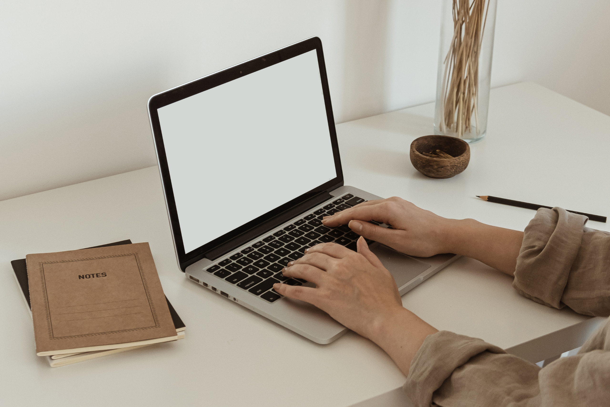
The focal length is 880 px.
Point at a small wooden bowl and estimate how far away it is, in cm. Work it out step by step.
Location: (440, 163)
Edges: (409, 154), (470, 157)
Span in pixels = √((470 − 409)² + (157 − 154)²) = 61 px
Physical span ≈ 8.4 cm
Depth = focal length × physical span ÷ span in pixels = 880 × 8.4 ÷ 61 = 121.2 cm
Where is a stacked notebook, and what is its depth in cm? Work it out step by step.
Location: (95, 301)
Edges: (23, 296), (174, 310)
Span in pixels = √((174 − 23)² + (310 − 296)²) = 152 px
Physical span ≈ 16.2 cm
Depth = focal length × physical span ÷ span in pixels = 880 × 16.2 ÷ 152 = 93.8 cm
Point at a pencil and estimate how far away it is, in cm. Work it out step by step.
Location: (535, 206)
Edges: (476, 195), (605, 218)
Span in pixels = √((605 − 476)² + (218 − 195)²) = 131 px
Physical span ≈ 17.2 cm
Depth = focal length × physical span ÷ span in pixels = 880 × 17.2 ÷ 131 = 115.5 cm
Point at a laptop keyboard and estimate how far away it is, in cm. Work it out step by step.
Location: (284, 251)
Edges: (228, 281), (363, 201)
Span in pixels = √((363 − 228)² + (281 − 201)²) = 157 px
Physical span ≈ 18.5 cm
Depth = focal length × physical span ÷ span in pixels = 880 × 18.5 ÷ 157 = 103.7 cm
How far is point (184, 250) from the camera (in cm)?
99.4
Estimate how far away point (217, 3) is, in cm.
121.1
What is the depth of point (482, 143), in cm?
133.5
